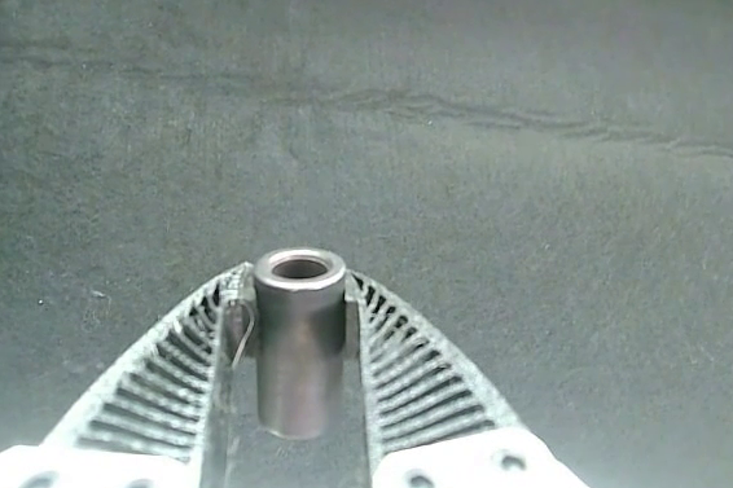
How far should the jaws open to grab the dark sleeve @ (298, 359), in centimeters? 1.9 centimeters
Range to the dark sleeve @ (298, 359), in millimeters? 124 millimeters
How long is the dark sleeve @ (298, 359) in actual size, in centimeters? 4.2 centimeters
